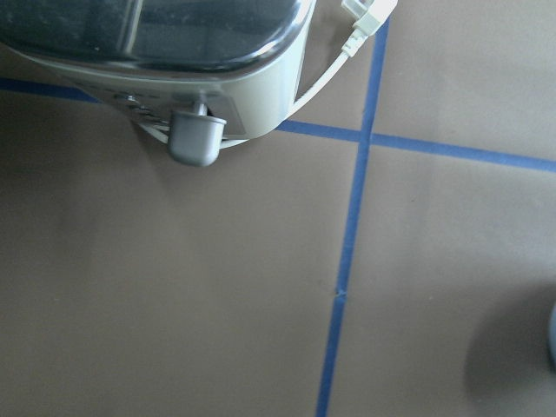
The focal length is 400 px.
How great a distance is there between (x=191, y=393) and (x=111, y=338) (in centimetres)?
8.2

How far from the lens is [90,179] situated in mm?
342

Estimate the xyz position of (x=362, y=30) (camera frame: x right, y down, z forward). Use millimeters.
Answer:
(67, -144, 323)

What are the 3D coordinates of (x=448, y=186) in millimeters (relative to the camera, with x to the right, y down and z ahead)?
(146, -21, 347)

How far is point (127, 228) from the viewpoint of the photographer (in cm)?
34.3

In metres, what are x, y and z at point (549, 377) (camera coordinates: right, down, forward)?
(0.236, 0.145, 0.349)

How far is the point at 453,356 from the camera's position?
13.70 inches

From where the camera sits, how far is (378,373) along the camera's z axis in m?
0.347

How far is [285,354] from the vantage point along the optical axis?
346 mm

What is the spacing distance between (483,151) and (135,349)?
1.123 ft

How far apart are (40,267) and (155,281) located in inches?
3.88

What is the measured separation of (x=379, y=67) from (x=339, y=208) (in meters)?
0.125

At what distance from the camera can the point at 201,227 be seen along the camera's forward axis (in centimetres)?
34.4

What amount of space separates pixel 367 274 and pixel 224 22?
246 millimetres

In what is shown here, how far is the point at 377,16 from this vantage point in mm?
312

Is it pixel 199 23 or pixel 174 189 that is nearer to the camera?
pixel 199 23

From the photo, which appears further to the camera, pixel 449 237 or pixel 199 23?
pixel 449 237

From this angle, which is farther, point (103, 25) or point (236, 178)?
point (236, 178)

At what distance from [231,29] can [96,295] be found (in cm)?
26.9

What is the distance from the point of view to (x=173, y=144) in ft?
0.680

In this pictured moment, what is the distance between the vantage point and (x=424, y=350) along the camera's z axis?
0.348 m
